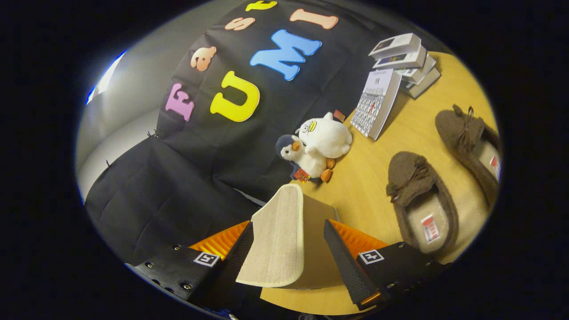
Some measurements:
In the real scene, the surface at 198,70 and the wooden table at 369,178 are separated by 46.7 inches, point to point.
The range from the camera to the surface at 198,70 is 25.1 inches.
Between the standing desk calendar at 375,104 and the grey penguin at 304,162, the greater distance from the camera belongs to the grey penguin.
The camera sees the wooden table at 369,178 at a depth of 13.0 inches.
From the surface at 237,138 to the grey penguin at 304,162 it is 22.6 inches.
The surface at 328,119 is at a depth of 19.6 inches.
